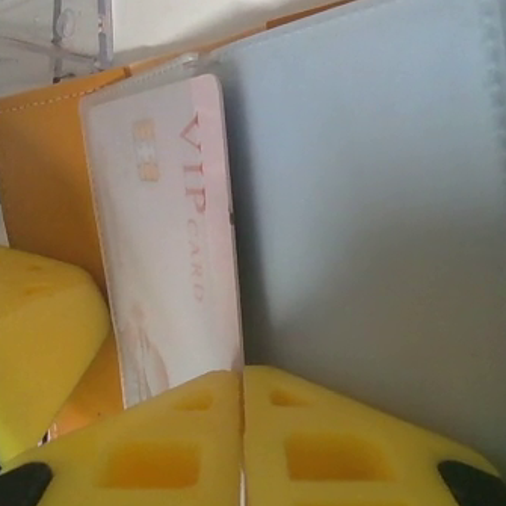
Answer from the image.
> The gripper tips — how far from the white credit card located at [156, 136]? Report lengths in millimetres.
45 mm
